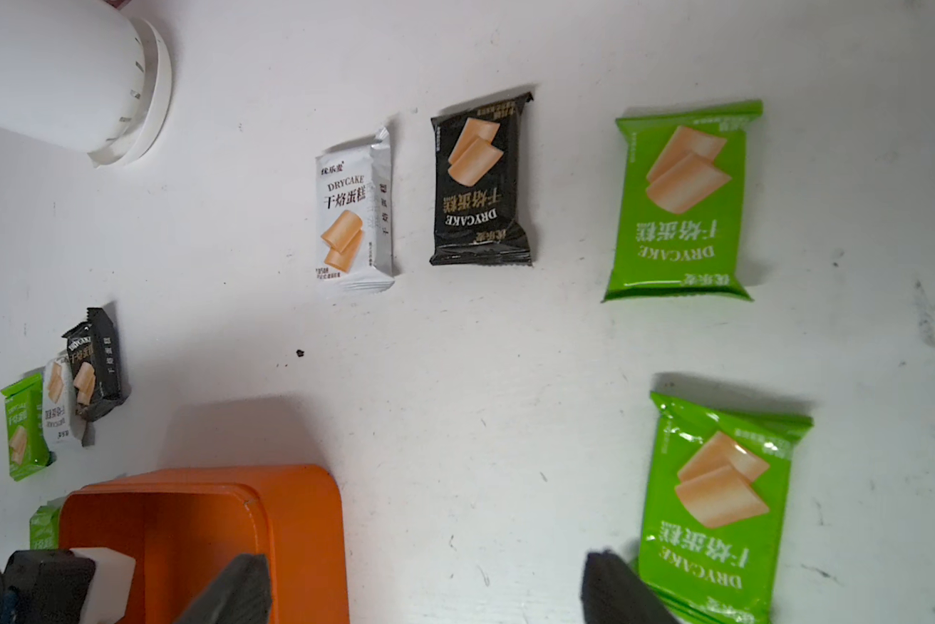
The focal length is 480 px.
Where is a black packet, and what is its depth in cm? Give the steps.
Location: (478, 234)
Opposite edges: (480, 264), (481, 106)
Size in the image = sqrt((481 - 480)^2 + (264 - 106)^2) = 158 px
Physical size: about 7.4 cm
Distance = focal length * physical size / size in the image = 480 * 7.4 / 158 = 22.5 cm
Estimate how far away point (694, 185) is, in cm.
19.0
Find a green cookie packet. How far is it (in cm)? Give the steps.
Location: (31, 458)
Opposite edges: (22, 379), (31, 474)
Size in the image = sqrt((31 - 22)^2 + (474 - 379)^2) = 95 px
Physical size: about 8.2 cm
Distance = focal length * physical size / size in the image = 480 * 8.2 / 95 = 41.4 cm
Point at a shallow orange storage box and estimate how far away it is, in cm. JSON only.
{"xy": [179, 517], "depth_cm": 33.5}
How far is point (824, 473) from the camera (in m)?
0.174
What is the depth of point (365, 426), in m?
0.271
